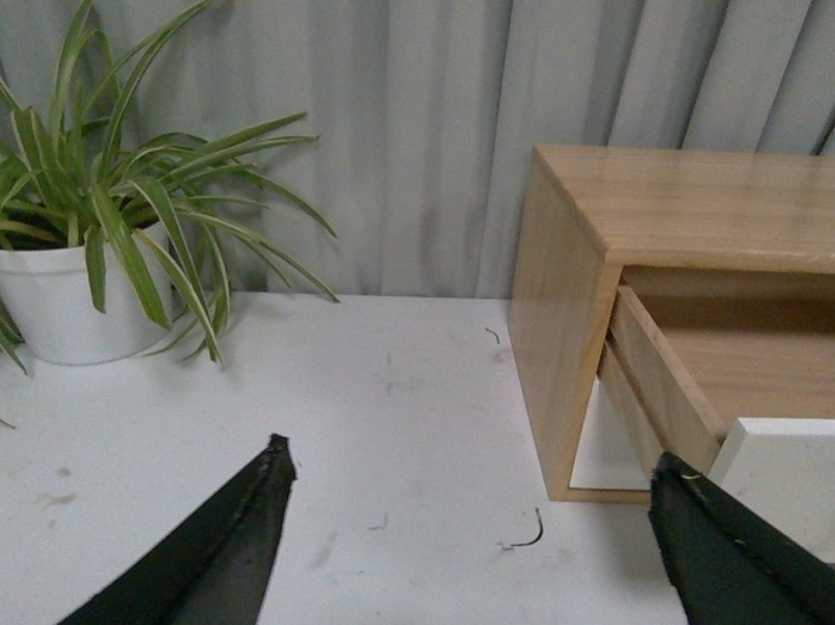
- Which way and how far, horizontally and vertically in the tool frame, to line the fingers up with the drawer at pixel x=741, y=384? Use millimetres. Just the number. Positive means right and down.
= +201, +137
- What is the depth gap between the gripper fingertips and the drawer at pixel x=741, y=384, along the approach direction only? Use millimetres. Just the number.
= 211
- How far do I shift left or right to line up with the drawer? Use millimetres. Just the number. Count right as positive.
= +201
